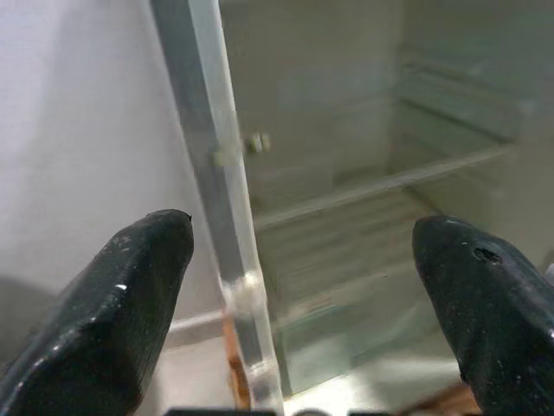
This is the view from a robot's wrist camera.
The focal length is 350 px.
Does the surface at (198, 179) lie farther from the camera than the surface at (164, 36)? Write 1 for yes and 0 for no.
1

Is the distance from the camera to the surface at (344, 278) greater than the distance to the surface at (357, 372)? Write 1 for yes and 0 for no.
0

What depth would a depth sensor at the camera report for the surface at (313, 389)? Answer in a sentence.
The camera is separated from the surface at (313, 389) by 59.9cm.

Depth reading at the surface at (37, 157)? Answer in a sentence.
The distance between the lens and the surface at (37, 157) is 59.2cm.

